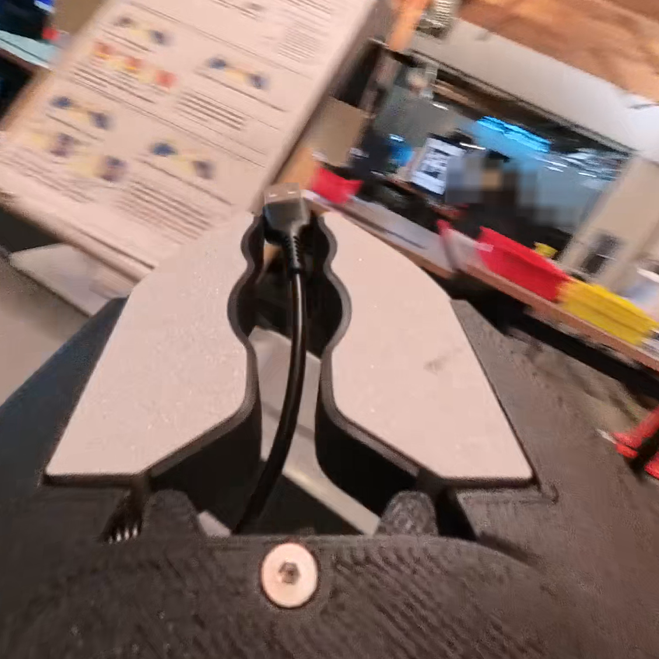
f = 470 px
What's the distance to the spot at pixel (69, 136) from the camera position?
1) 1123 millimeters 2) 466 millimeters 3) 723 millimeters 4) 1744 millimeters
Answer: 2
If I drew a straight line from the spot at pixel (375, 185) to the spot at pixel (650, 274), how long would it be?
1) 1987 millimeters 2) 1258 millimeters 3) 797 millimeters
Answer: 2
I want the one farther from the camera, the spot at pixel (650, 274) or the spot at pixel (162, 499).
1) the spot at pixel (162, 499) 2) the spot at pixel (650, 274)
Answer: 2
Which of the spot at pixel (252, 470) or the spot at pixel (117, 106) is the shorter distance from the camera?
1) the spot at pixel (252, 470) 2) the spot at pixel (117, 106)
Answer: 1
Is the spot at pixel (343, 188) more remote from the camera than the spot at pixel (375, 185)?
1) No 2) Yes
Answer: 1
